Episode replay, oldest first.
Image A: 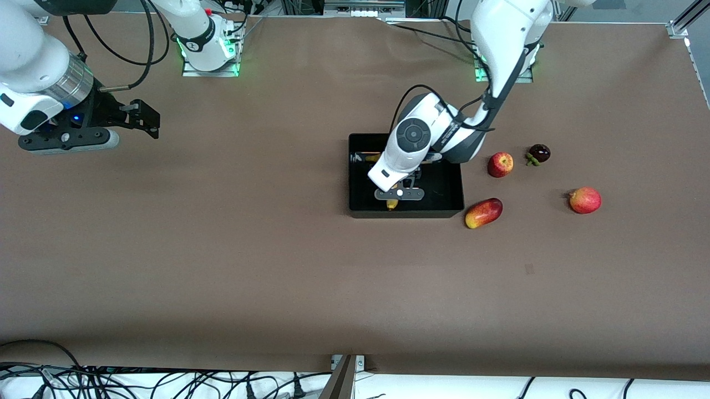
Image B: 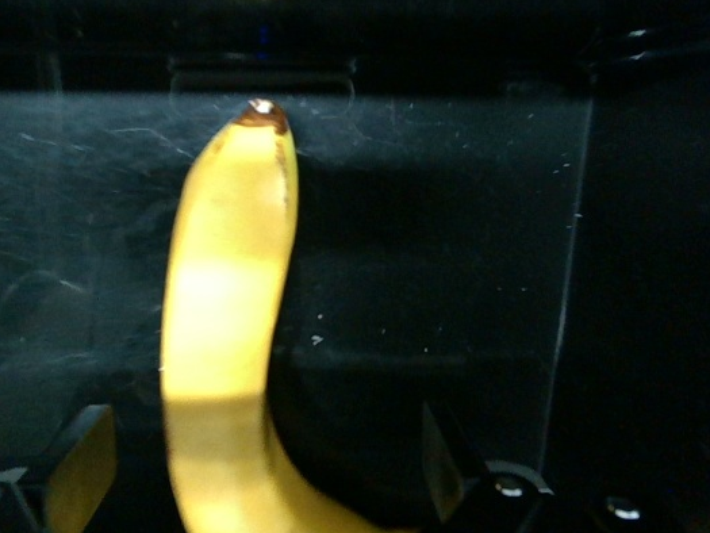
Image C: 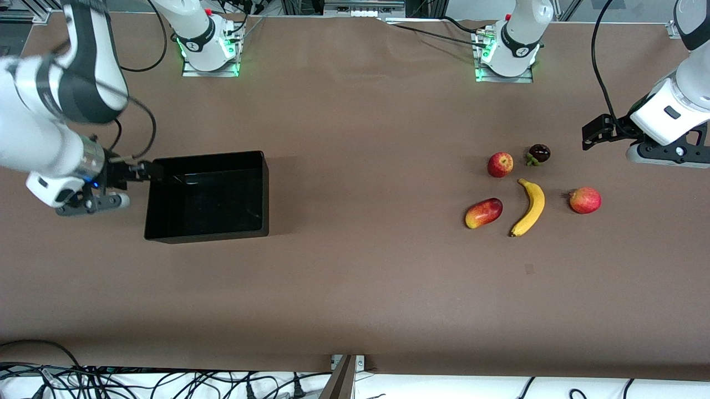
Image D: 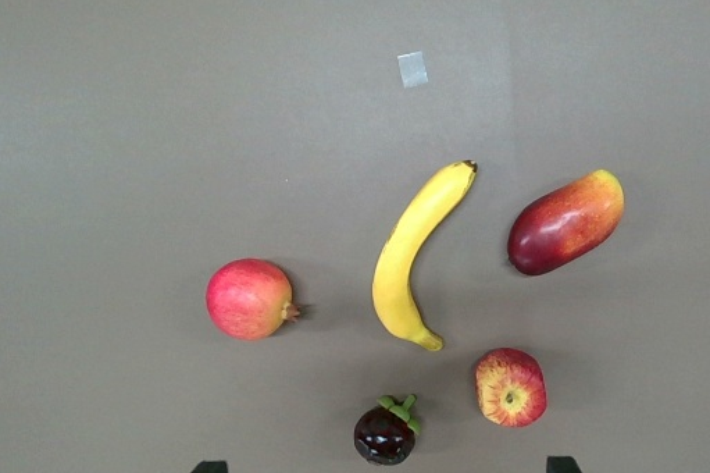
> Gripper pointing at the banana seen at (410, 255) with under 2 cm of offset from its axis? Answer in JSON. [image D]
{"value": false}
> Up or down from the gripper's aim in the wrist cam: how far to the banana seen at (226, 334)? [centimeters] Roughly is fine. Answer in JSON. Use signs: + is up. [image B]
{"up_cm": 3}
